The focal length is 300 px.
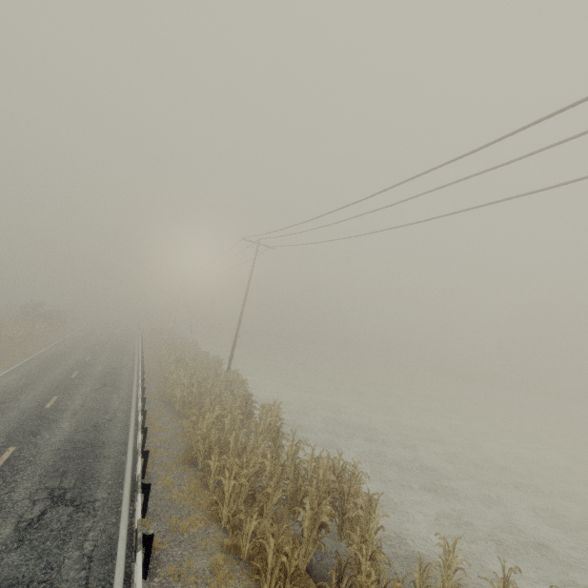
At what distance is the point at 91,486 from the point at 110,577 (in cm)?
352

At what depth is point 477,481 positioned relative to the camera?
1480 centimetres

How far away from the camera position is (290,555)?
20.1ft

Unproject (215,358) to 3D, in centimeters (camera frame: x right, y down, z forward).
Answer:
(-742, 628, 2871)

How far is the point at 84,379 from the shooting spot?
1904 centimetres

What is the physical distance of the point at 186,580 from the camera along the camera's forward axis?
6648 millimetres

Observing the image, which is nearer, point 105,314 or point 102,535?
point 102,535

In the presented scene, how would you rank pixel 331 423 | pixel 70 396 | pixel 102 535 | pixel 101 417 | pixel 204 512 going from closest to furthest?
pixel 102 535, pixel 204 512, pixel 101 417, pixel 70 396, pixel 331 423

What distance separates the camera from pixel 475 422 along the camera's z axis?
2723cm

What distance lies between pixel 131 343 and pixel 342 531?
34.6 meters

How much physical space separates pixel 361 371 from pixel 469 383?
19.1 m

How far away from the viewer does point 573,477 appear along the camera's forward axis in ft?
57.2

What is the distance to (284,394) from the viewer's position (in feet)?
85.7

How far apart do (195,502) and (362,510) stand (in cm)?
499

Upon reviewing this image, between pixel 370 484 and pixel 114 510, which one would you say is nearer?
pixel 114 510

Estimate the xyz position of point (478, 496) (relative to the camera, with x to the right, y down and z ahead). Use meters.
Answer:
(8.03, 8.89, 13.27)

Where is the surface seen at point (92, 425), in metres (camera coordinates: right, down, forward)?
(-8.66, 5.72, 12.96)

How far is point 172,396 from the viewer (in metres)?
18.2

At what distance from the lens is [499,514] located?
12.1 m

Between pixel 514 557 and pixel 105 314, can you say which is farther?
pixel 105 314

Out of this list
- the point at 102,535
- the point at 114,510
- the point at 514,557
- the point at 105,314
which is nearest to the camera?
the point at 102,535

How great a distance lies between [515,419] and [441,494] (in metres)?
24.9
